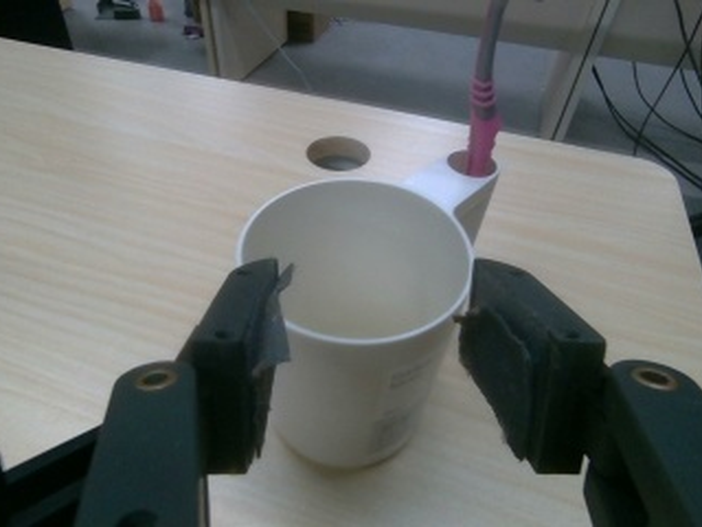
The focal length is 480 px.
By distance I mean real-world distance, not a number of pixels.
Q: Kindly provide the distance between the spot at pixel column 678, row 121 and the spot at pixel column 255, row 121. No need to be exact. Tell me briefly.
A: Approximately 182 cm.
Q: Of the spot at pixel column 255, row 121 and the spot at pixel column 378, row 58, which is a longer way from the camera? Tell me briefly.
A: the spot at pixel column 378, row 58
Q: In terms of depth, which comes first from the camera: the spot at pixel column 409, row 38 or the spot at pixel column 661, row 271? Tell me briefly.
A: The spot at pixel column 661, row 271 is in front.
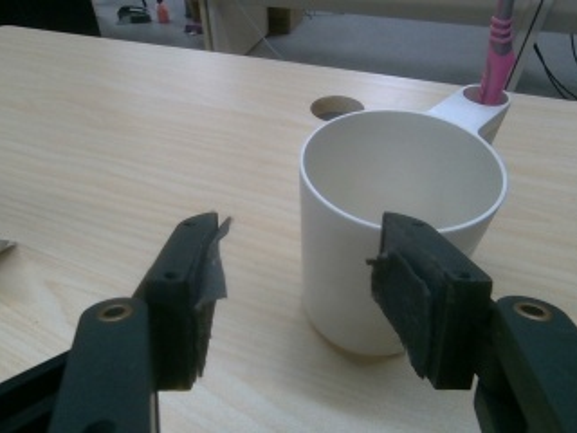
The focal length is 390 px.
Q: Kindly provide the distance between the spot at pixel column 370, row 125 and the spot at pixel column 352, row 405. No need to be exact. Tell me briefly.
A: Approximately 13 cm.
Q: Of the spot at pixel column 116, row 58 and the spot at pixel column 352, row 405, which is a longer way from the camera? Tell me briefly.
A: the spot at pixel column 116, row 58
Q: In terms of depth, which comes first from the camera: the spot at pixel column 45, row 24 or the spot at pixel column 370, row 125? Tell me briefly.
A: The spot at pixel column 370, row 125 is in front.
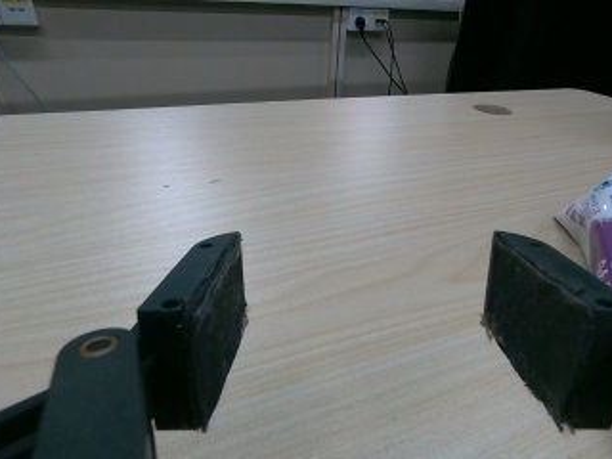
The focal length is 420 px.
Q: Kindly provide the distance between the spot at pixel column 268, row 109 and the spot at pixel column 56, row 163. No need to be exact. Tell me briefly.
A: Approximately 22 cm.
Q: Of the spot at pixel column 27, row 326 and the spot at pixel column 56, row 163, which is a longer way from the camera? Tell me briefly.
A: the spot at pixel column 56, row 163
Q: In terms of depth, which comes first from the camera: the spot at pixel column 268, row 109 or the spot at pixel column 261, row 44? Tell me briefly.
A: The spot at pixel column 268, row 109 is in front.
